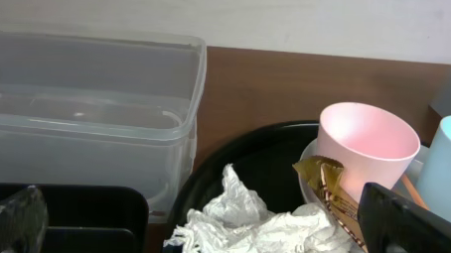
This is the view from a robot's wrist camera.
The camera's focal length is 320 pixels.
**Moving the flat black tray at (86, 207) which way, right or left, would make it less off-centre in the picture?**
right

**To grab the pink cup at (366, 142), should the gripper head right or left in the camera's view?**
right

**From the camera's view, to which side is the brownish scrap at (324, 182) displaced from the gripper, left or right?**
right

